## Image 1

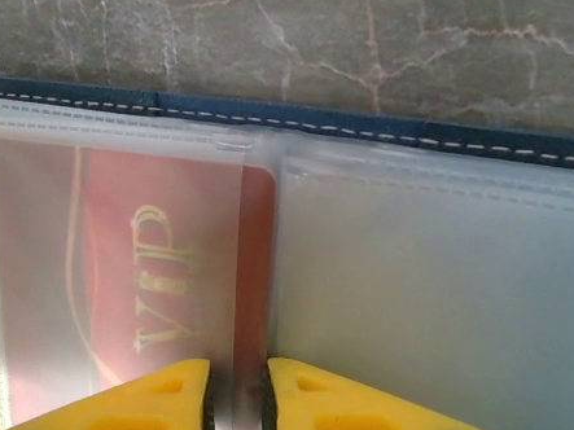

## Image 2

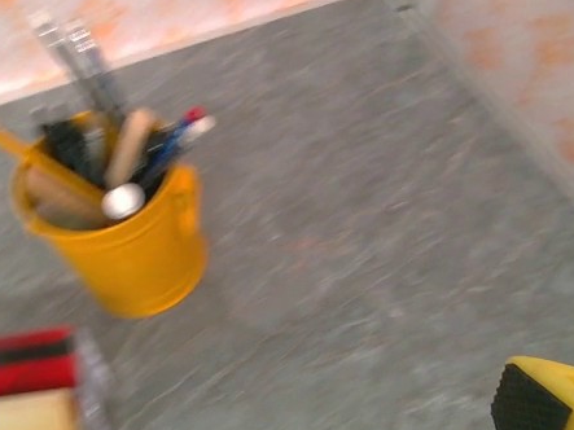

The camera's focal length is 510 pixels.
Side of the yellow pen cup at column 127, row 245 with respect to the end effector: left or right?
Left
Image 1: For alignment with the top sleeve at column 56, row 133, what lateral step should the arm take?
Left 1.3 inches
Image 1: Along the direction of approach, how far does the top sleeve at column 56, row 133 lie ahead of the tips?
Around 0.7 inches
